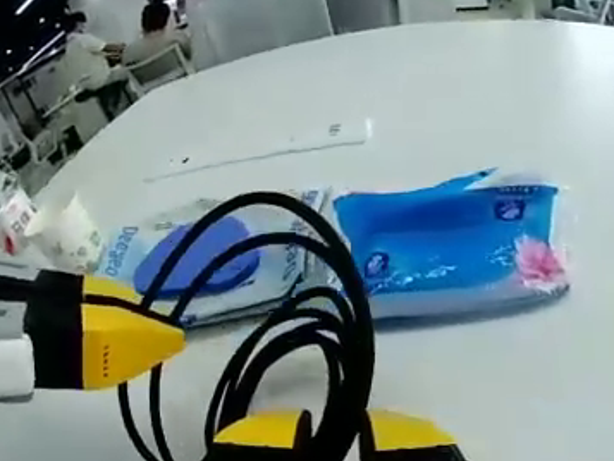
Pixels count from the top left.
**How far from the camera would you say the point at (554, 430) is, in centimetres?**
12.9 centimetres

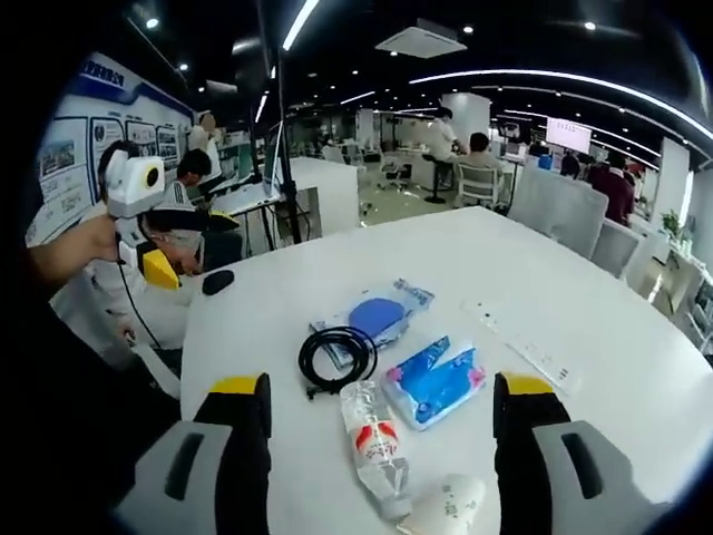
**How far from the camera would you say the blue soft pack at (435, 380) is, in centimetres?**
28.8 centimetres

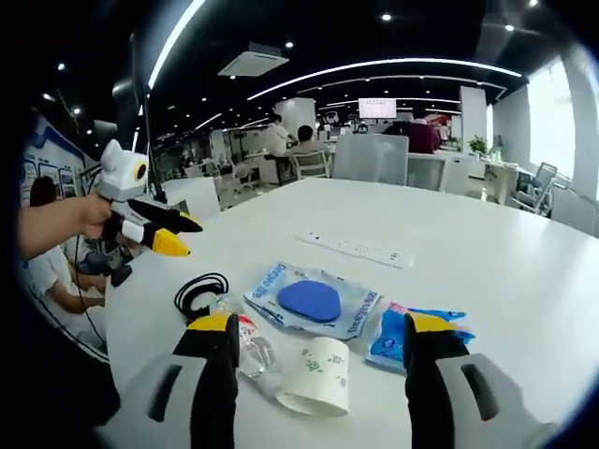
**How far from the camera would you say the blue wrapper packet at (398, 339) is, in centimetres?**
21.4 centimetres

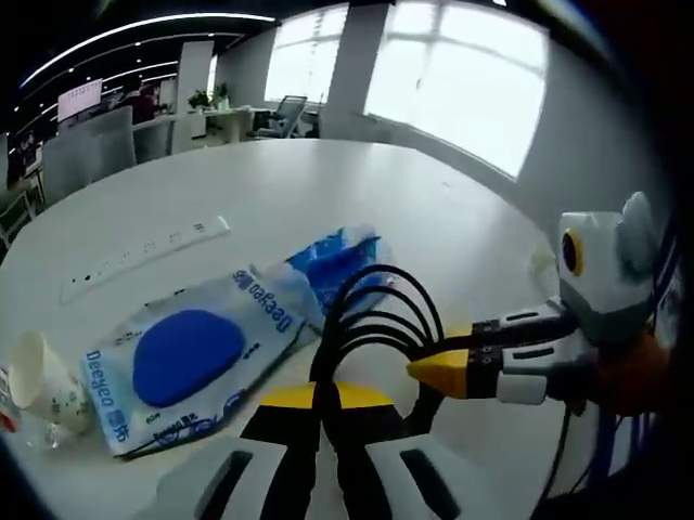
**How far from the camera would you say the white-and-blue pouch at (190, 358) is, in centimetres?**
15.8 centimetres

